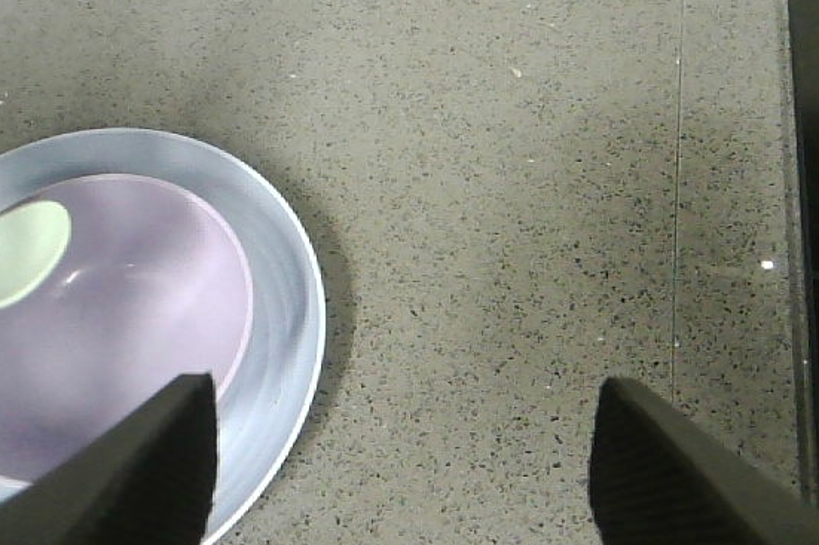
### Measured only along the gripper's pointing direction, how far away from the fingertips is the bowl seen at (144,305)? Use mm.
Looks like 211 millimeters.

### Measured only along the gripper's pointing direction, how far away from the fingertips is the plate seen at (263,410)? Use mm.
Looks like 176 millimeters.

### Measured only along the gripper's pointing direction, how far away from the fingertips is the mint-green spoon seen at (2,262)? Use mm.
Looks like 201 millimeters.

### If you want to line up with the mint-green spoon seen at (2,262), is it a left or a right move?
The mint-green spoon seen at (2,262)? left.

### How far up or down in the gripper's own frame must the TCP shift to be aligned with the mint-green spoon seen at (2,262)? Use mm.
Go 52 millimeters down.

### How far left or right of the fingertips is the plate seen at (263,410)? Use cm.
Best guess: 6.3 centimeters to the left.

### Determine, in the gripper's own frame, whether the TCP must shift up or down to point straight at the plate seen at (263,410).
It's down.

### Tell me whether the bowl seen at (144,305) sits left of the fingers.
Yes.

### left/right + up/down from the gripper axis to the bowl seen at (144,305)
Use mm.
Go 121 millimeters to the left and 78 millimeters down.

